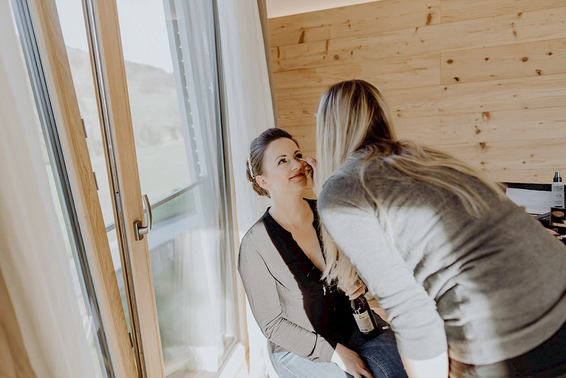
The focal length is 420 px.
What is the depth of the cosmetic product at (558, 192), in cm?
190.0
